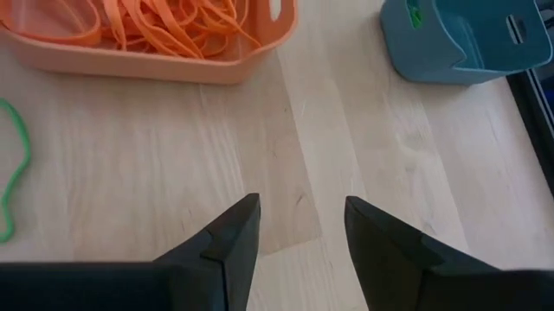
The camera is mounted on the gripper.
Say the depth of the orange basket at (x=173, y=62). Tell me briefly. Somewhere near 142 mm.
Range to pixel (x=479, y=184)? Answer in a sentence. The depth is 269 mm.
Find which of pixel (x=536, y=85) and pixel (x=50, y=101) lies farther from the camera. Answer in a sentence. The more distant is pixel (x=536, y=85).
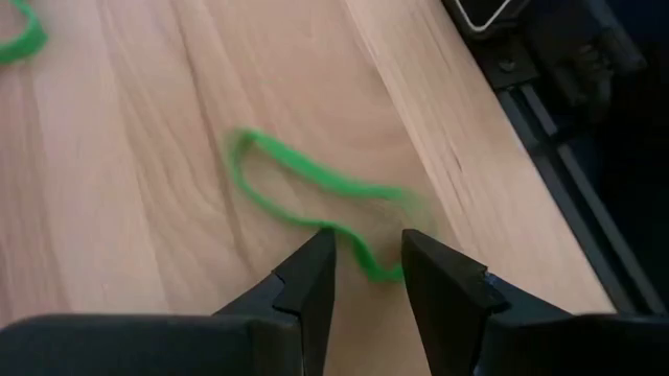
Say the depth of pixel (x=481, y=183). Tell me briefly. Somewhere near 124 mm.
Range to pixel (x=130, y=195)? Answer in a sentence. The depth is 105 mm.
Find which of pixel (x=3, y=165) and pixel (x=612, y=234) lies farther from the camera. Answer in a sentence. The more distant is pixel (x=612, y=234).
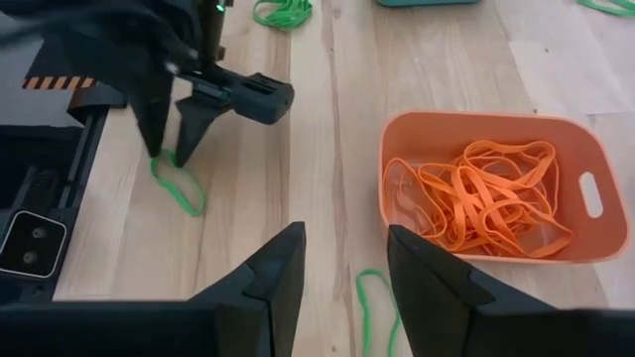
Say the depth of the orange basket at (x=501, y=188). Tell me briefly. Somewhere near 230 mm.
Range to pixel (x=324, y=66)? Answer in a sentence. The depth is 334 mm.
Find which of pixel (x=598, y=94) and pixel (x=586, y=210) lies farther from the camera. Answer in a sentence. The more distant is pixel (x=598, y=94).
